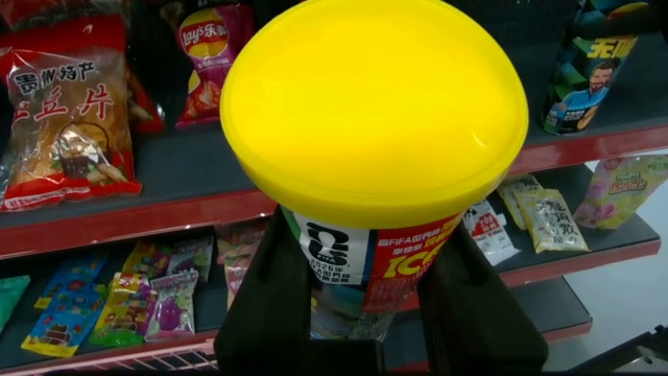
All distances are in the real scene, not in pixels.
Measured point to point, point 587,22 and point 535,196 are 62 cm apart.
As the crow flies, point 16,31 to point 516,256 is 104 cm.
In camera coordinates, point 234,166 has a depth of 48 cm.
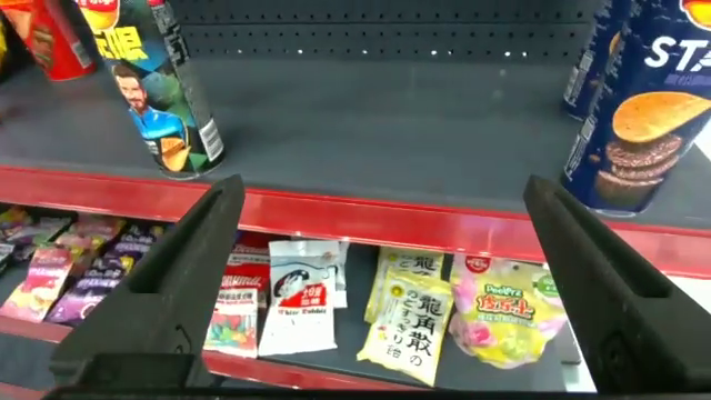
Measured point to point, point 347,23 and point 132,308 are 53 cm apart.
As the crow flies, point 567,32 to point 223,350 is 73 cm.
In camera coordinates, point 469,209 has a depth of 30 cm.
